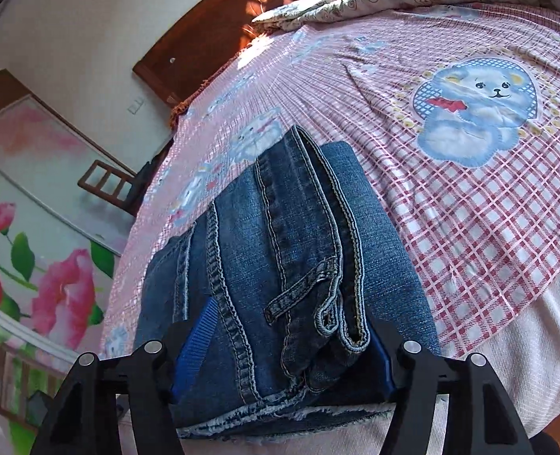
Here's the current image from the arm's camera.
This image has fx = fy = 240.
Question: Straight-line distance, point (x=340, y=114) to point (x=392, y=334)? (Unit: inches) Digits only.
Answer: 9.6

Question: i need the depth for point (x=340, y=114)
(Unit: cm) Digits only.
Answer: 25.3

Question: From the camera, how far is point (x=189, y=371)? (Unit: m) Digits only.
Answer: 0.074

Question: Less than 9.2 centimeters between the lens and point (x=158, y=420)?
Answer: yes

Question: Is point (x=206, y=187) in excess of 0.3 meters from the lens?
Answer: yes

